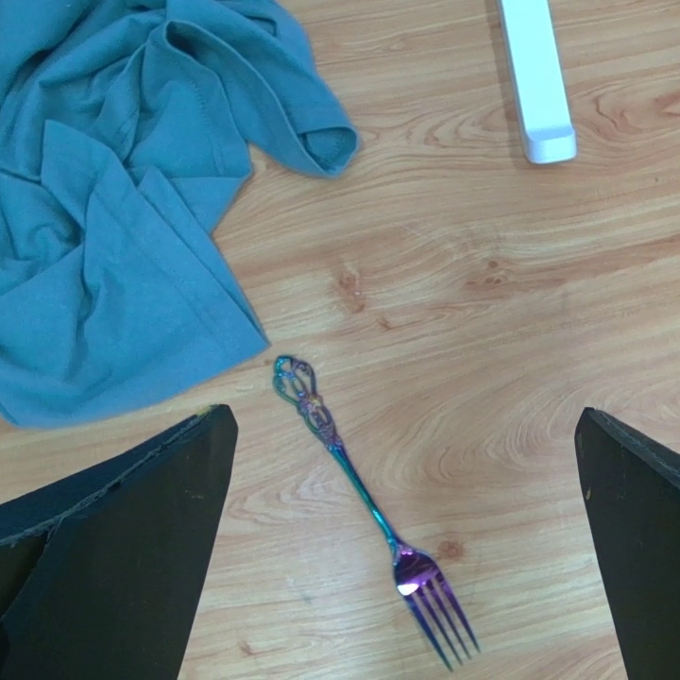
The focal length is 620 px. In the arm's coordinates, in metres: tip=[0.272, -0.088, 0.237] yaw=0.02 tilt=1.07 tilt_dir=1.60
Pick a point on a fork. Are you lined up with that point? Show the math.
Fork: pixel (422, 584)
Spot straight below the gripper: (409, 449)
Gap right in the picture ≈ 0.007 m
Gap up in the picture ≈ -0.078 m
Picture right, in the arm's axes = (cos(yaw), sin(yaw)) = (cos(0.02), sin(0.02)) = (1.000, 0.020)
Picture up, in the arm's axes = (-sin(yaw), cos(yaw)) = (-0.020, 1.000)
Move = gap right × picture right + gap up × picture up = 0.007 × (1.000, 0.020) + (-0.078) × (-0.020, 1.000) = (0.009, -0.078) m
New position = tip + move = (0.272, -0.088) + (0.009, -0.078) = (0.281, -0.166) m
Length of the move = √(0.009² + (-0.078)²) = 0.079 m
Lined up (within 0.02 m)? 0.079 ≥ 0.02, so no
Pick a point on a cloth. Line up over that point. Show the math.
Cloth: pixel (27, 130)
Spot straight below the gripper: (409, 449)
Gap right in the picture ≈ -0.226 m
Gap up in the picture ≈ 0.180 m
Picture right, in the arm's axes = (cos(yaw), sin(yaw)) = (cos(0.02), sin(0.02)) = (1.000, 0.020)
Picture up, in the arm's axes = (-sin(yaw), cos(yaw)) = (-0.020, 1.000)
Move = gap right × picture right + gap up × picture up = -0.226 × (1.000, 0.020) + 0.180 × (-0.020, 1.000) = (-0.230, 0.175) m
New position = tip + move = (0.272, -0.088) + (-0.230, 0.175) = (0.042, 0.087) m
Length of the move = √((-0.230)² + 0.175²) = 0.289 m
Lined up before the move (within 0.02 m)? 0.289 ≥ 0.02, so no
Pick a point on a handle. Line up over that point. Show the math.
Handle: pixel (292, 369)
Spot straight below the gripper: (409, 449)
Gap right in the picture ≈ -0.073 m
Gap up in the picture ≈ 0.047 m
Picture right, in the arm's axes = (cos(yaw), sin(yaw)) = (cos(0.02), sin(0.02)) = (1.000, 0.020)
Picture up, in the arm's axes = (-sin(yaw), cos(yaw)) = (-0.020, 1.000)
Move = gap right × picture right + gap up × picture up = -0.073 × (1.000, 0.020) + 0.047 × (-0.020, 1.000) = (-0.074, 0.046) m
New position = tip + move = (0.272, -0.088) + (-0.074, 0.046) = (0.198, -0.042) m
Length of the move = √((-0.074)² + 0.046²) = 0.087 m
Lined up before the move (within 0.02 m)? 0.087 ≥ 0.02, so no
